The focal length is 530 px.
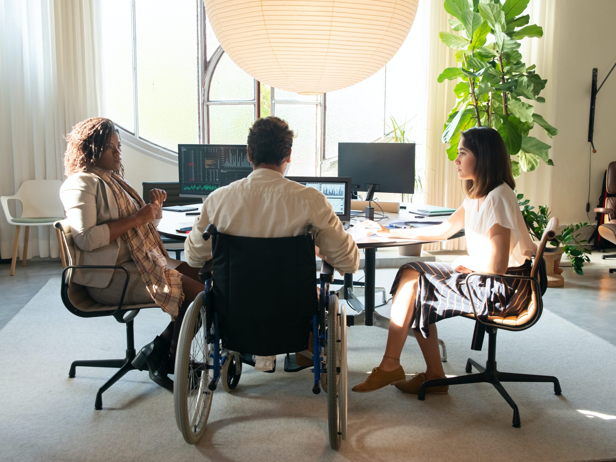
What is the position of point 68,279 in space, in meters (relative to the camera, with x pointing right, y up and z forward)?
(-0.94, -0.19, 2.08)

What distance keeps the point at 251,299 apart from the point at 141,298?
635mm

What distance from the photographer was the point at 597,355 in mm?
2765

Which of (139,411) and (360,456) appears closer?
(360,456)

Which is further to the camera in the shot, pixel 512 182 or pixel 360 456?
pixel 512 182

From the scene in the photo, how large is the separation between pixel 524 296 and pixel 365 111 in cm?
365

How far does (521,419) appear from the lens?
6.93 feet

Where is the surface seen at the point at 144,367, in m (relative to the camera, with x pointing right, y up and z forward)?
(-0.75, -0.63, 2.45)

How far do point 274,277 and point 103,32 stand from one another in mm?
3976

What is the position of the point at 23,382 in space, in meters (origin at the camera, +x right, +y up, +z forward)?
(-1.29, -0.69, 2.43)

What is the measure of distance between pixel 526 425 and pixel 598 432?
25 centimetres

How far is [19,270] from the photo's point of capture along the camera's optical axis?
14.9 ft

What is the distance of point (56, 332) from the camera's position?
3.07 meters

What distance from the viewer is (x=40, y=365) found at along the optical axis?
261 cm

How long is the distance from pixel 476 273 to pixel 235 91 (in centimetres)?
383

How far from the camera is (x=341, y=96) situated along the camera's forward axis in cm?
537

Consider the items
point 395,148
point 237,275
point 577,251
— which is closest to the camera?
point 237,275

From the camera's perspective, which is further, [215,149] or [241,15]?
[215,149]

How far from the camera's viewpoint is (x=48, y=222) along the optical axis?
444 centimetres

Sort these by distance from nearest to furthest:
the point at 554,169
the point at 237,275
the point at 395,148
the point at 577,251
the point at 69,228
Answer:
1. the point at 237,275
2. the point at 69,228
3. the point at 395,148
4. the point at 577,251
5. the point at 554,169

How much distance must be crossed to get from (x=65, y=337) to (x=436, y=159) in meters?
3.59

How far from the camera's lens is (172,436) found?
1.98m

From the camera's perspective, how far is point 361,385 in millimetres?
2279
